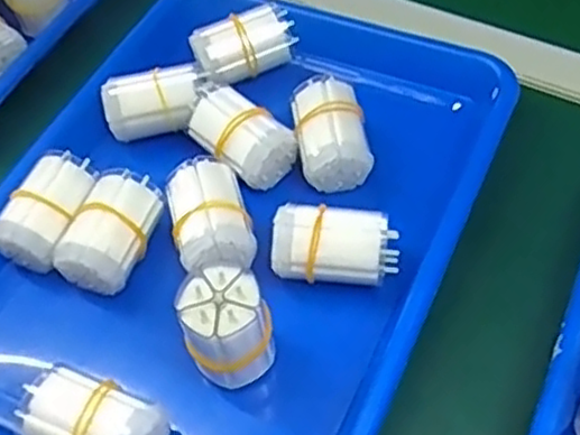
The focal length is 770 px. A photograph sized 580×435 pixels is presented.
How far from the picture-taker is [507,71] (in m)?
0.460

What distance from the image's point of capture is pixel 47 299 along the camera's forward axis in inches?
16.98

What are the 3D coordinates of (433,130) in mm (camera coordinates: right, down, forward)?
(90, -54, 480)

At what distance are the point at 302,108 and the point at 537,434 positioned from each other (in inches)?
8.61

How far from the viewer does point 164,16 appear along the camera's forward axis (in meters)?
0.526

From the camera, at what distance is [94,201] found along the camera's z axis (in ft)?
1.359

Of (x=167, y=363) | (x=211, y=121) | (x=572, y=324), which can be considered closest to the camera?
(x=572, y=324)

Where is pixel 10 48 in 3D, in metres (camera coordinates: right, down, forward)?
(-0.182, -0.110, 0.513)

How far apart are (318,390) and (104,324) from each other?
11.9 centimetres

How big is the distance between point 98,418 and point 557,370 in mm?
206

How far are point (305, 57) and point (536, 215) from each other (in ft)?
0.597

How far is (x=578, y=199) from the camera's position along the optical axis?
442 mm

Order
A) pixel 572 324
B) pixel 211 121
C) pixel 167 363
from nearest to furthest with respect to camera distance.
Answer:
1. pixel 572 324
2. pixel 167 363
3. pixel 211 121

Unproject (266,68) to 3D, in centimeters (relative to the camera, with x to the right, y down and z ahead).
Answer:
(-1.5, -9.6, 50.0)

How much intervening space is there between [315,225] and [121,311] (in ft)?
0.380

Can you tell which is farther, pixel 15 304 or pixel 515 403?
pixel 15 304

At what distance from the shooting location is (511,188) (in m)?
0.447

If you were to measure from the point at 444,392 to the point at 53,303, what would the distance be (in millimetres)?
216

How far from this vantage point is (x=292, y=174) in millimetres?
454

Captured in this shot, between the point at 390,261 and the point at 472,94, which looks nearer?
the point at 390,261

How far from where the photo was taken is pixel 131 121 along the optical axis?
0.466 meters

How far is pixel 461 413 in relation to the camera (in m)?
0.368

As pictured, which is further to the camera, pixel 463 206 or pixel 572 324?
pixel 463 206
